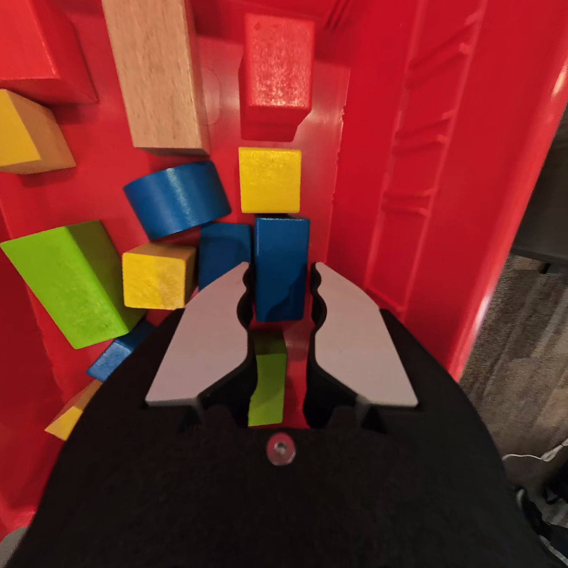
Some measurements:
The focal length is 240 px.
* **depth of the yellow cube at [269, 180] (centimeters):** 11.7
* **true distance the plain wooden plank at [156, 77] to the blue rectangular block at [281, 245] (centimeters):** 8.7
* **3D distance between the red bin at [384, 153] and the spot at pixel [390, 270] (centimeters):** 5.3
* **measured depth of the plain wooden plank at [156, 77] (centimeters):** 9.6
* **the red bin at [384, 153] behind the spot at pixel [374, 408] (depth) (centimeters):** 4.6
* **the spot at pixel [312, 116] → the yellow cube at [269, 180] length (centimeters):** 5.4
* **the blue rectangular block at [281, 245] camera range (centimeters):** 13.0
